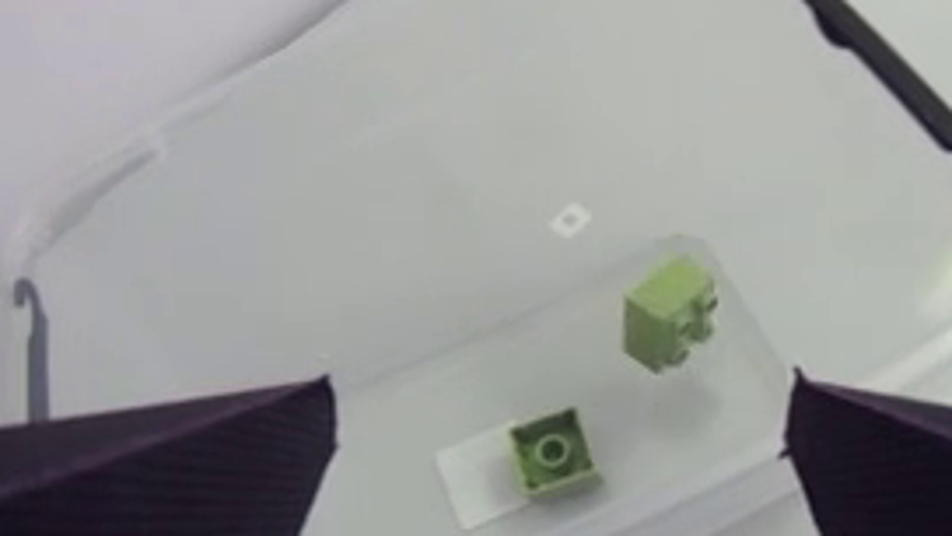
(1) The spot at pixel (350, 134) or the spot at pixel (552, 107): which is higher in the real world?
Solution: the spot at pixel (350, 134)
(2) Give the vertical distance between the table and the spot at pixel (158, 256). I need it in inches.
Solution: 5.4 in
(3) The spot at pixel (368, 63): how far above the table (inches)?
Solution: 6.4 in
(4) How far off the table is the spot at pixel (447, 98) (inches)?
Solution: 5.4 in
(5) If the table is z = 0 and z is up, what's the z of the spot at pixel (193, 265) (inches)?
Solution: 4.9 in
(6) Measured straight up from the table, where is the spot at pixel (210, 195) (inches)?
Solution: 5.7 in
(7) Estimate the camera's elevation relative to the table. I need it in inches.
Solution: 13.3 in
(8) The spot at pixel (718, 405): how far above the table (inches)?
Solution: 0.0 in
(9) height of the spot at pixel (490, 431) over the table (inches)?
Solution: 0.0 in
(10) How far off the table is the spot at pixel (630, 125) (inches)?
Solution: 3.7 in
